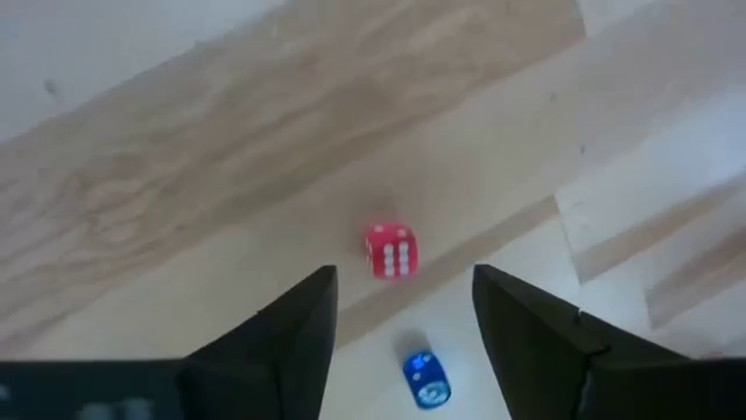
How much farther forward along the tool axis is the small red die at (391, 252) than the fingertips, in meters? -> around 0.005 meters
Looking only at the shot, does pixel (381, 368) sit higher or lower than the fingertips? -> lower
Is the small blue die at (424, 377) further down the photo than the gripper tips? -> yes
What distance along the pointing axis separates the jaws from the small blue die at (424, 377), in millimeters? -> around 10 millimeters
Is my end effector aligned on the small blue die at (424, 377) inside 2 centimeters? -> no
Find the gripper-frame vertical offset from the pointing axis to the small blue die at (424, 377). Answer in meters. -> down by 0.045 meters
